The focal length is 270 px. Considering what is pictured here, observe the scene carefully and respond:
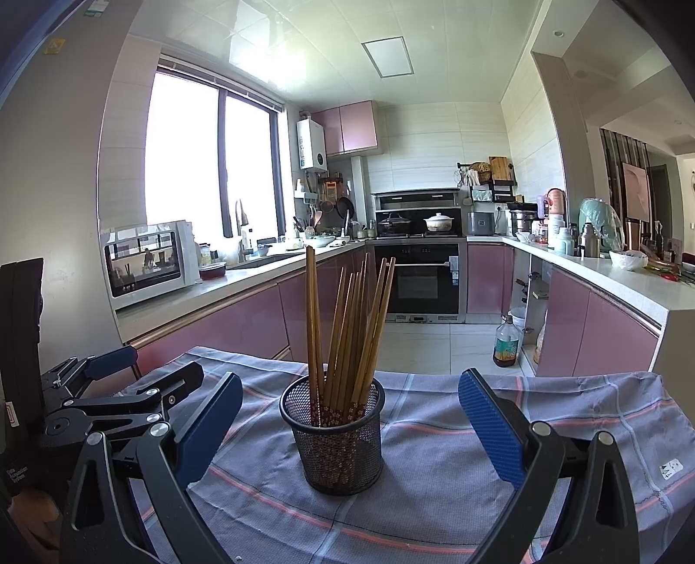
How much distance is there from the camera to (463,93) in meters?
1.908

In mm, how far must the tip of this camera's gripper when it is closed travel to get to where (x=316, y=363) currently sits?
123

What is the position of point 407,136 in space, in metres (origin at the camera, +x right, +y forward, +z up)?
(0.630, 2.457, 1.790)

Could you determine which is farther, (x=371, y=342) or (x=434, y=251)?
(x=434, y=251)

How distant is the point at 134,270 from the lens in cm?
66.5

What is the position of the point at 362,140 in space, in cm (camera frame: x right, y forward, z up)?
(14.1, 239.2, 164.4)

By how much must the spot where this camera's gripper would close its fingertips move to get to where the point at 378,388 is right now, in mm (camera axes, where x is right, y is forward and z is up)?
(24, 96, -41)

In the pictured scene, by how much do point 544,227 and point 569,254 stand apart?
460 mm

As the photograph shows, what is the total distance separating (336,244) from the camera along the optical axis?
1.923m

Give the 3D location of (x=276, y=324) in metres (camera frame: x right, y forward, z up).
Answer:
(-0.323, 1.152, -0.108)

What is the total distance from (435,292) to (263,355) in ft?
5.709

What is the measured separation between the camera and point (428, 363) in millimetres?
1754

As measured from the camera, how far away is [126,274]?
0.638 m

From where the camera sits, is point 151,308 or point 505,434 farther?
point 151,308

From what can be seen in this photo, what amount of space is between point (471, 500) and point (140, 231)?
1.023m

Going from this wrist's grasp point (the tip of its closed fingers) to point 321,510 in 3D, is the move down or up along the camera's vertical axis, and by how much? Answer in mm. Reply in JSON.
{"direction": "down", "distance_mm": 156}

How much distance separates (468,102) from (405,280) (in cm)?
215.3

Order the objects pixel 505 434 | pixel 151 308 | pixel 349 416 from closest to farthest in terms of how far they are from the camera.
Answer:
1. pixel 505 434
2. pixel 349 416
3. pixel 151 308

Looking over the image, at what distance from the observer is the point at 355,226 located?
8.769ft

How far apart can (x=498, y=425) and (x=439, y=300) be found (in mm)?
2395

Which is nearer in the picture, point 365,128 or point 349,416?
point 349,416

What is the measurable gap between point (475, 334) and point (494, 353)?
463 mm

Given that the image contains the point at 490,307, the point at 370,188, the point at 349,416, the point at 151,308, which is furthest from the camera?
the point at 370,188

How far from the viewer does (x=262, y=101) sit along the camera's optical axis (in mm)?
1777

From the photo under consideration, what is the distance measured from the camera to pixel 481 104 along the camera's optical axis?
80.75 inches

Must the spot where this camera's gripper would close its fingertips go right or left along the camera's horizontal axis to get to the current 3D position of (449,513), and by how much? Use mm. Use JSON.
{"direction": "right", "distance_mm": 87}

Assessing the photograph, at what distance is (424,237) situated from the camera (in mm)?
2212
